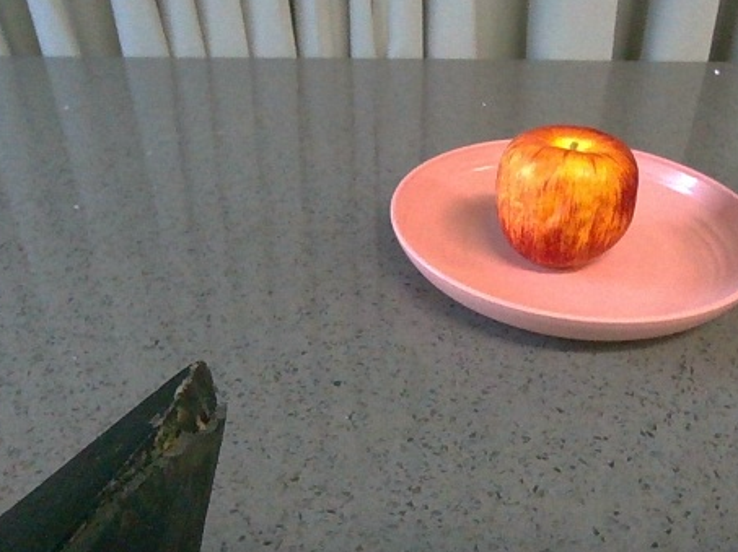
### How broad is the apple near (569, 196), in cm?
6.5

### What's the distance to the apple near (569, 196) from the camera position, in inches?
11.6

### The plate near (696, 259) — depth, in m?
0.337

